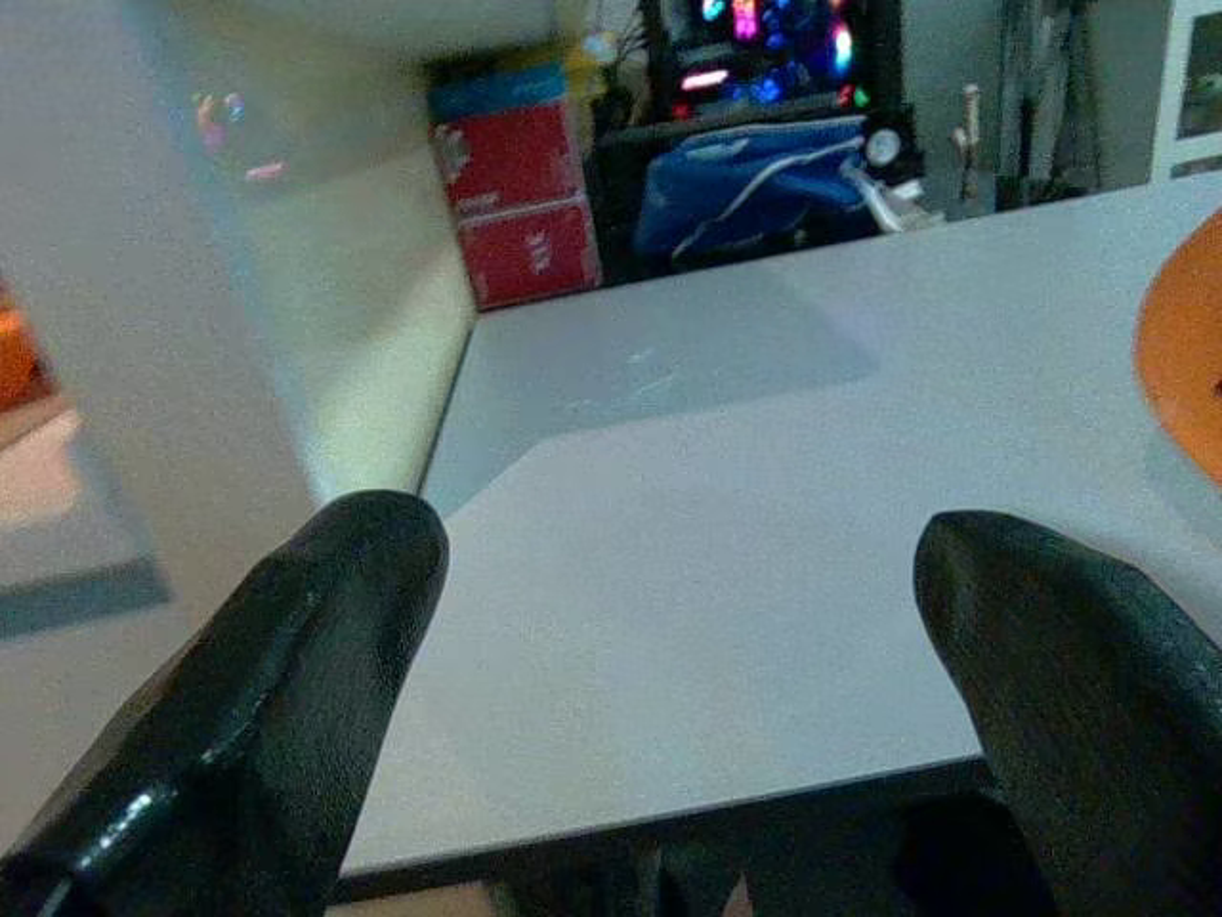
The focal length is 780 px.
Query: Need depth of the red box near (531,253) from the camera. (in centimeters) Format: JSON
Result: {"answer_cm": 79.5}
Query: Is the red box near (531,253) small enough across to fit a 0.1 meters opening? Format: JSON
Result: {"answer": true}
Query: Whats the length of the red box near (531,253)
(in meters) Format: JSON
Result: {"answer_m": 0.130}
